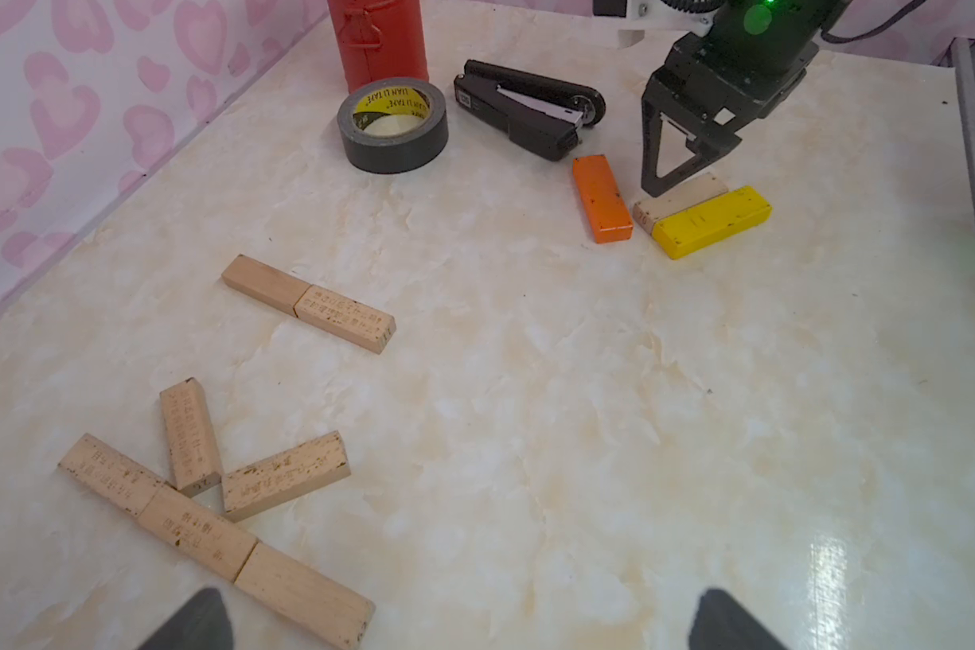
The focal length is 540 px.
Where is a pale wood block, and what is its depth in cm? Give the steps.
Pixel: (313, 601)
Endpoints: (246, 562), (364, 631)
Apparent span = sqrt((364 - 246)^2 + (631 - 562)^2) = 137 px
Real span ≈ 7.6 cm
Distance = focal length * real span / apparent span = 540 * 7.6 / 137 = 30.0 cm
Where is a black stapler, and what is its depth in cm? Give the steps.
Pixel: (536, 107)
Endpoints: (518, 144), (534, 74)
Apparent span = sqrt((534 - 518)^2 + (144 - 74)^2) = 72 px
Real span ≈ 6.7 cm
Distance = focal length * real span / apparent span = 540 * 6.7 / 72 = 50.2 cm
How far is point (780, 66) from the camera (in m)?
0.301
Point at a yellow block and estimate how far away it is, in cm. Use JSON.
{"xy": [739, 210], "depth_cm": 42.0}
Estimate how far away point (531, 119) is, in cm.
47.6
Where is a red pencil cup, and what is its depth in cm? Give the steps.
Pixel: (377, 11)
Endpoints: (335, 34), (421, 21)
Apparent span = sqrt((421 - 335)^2 + (34 - 21)^2) = 87 px
Real span ≈ 8.3 cm
Distance = focal length * real span / apparent span = 540 * 8.3 / 87 = 51.5 cm
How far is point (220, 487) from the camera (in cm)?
34.1
